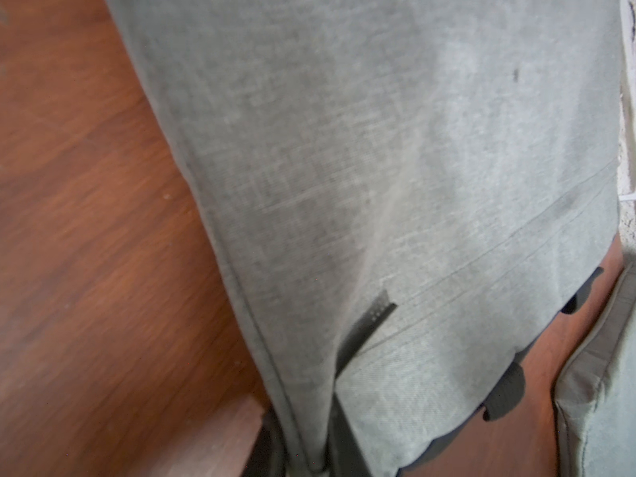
point (x=535, y=289) ↔ point (x=125, y=181) distance (mm): 230
point (x=580, y=125) ↔ point (x=450, y=68) distance (mm): 158
point (x=576, y=266) ↔ point (x=274, y=429) distance (mm): 272
